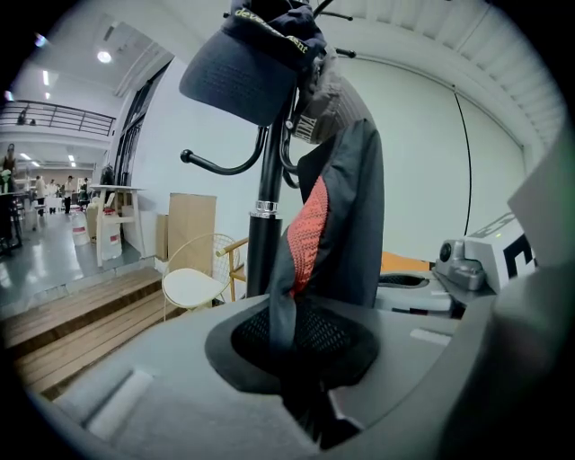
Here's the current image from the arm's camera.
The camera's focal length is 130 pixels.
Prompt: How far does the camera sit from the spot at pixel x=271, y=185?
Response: Its depth is about 18.3 cm.

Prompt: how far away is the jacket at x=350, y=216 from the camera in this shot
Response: 9.2 cm or so.

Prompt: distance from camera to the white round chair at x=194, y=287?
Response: Estimated at 67.4 cm.

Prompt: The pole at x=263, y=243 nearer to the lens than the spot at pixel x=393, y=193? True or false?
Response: True

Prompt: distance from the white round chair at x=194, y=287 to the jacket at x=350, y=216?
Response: 90.8 cm or so.

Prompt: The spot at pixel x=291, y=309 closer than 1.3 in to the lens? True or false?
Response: False

